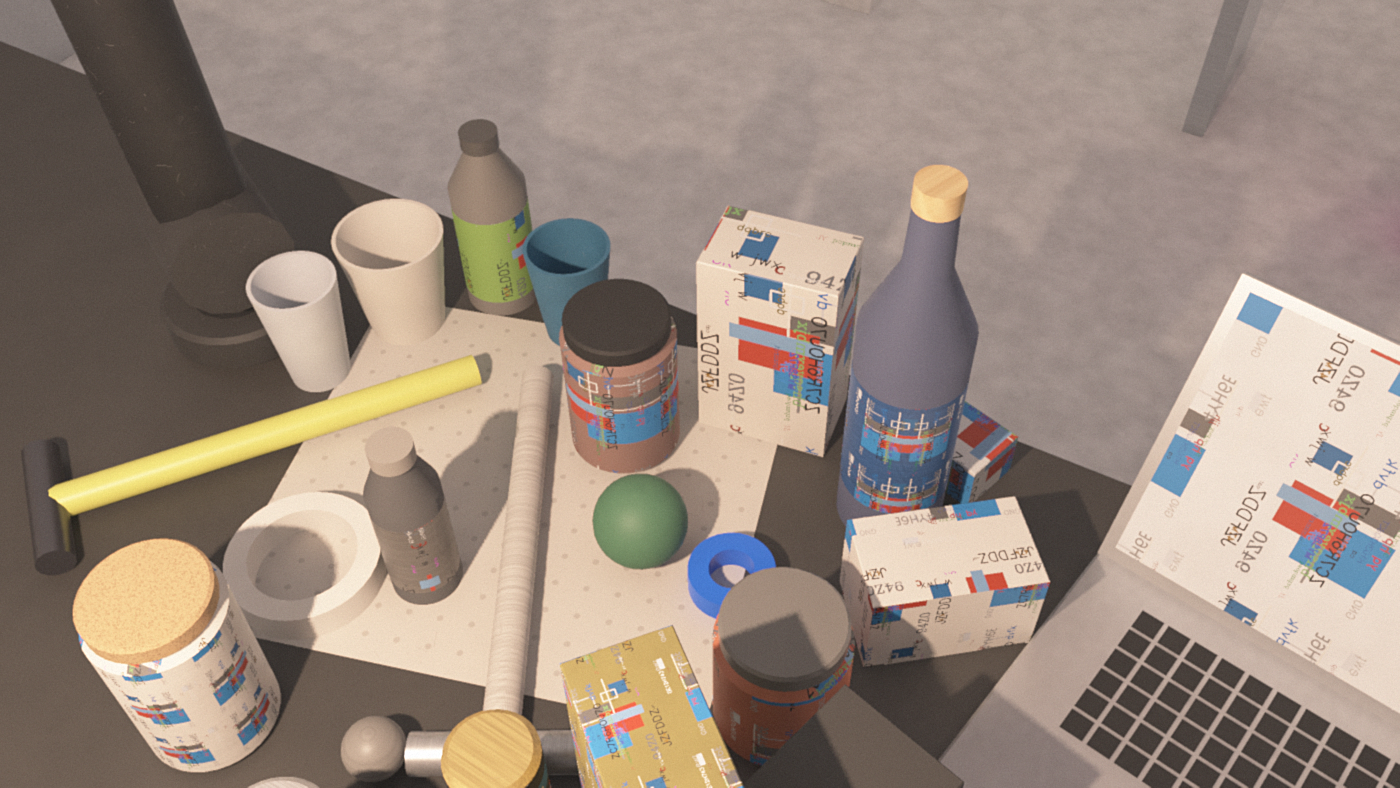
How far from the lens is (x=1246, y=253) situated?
243.6 cm

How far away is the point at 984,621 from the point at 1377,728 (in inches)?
9.88

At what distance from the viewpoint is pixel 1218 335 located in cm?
83.0

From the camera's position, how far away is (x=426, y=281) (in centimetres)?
101.8

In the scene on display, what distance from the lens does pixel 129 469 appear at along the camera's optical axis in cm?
94.9

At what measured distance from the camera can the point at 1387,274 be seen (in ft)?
7.854

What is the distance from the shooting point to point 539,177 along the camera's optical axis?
2.608 metres

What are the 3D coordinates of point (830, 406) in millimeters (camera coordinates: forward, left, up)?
(951, -96, -9)

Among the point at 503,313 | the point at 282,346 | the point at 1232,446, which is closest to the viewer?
the point at 1232,446

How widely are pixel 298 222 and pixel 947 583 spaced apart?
2.242ft

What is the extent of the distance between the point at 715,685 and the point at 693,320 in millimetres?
375

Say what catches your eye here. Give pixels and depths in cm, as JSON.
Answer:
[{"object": "box", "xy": [941, 581], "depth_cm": 81.9}, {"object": "bottle", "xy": [910, 364], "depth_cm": 78.7}]

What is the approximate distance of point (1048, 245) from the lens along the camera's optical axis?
2457 millimetres

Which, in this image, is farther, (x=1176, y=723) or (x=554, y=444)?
(x=554, y=444)

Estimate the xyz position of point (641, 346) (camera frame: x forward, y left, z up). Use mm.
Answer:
(879, 40, 32)

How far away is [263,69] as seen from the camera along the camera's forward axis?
286.9 cm

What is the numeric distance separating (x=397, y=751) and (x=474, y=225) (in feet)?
1.358

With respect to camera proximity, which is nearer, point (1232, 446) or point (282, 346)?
point (1232, 446)
